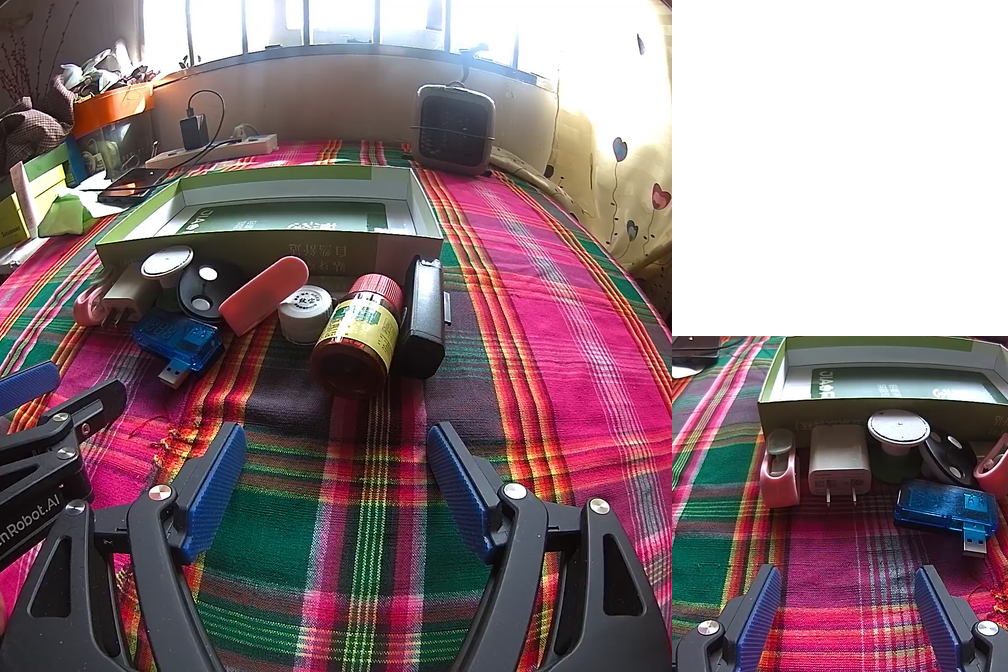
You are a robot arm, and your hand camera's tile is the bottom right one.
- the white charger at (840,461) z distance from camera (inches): 5.9
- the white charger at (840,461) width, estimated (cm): 3.2
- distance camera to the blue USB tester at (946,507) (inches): 5.4
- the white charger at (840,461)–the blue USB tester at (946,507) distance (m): 0.060
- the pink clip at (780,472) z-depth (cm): 14.6
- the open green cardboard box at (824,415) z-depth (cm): 16.8
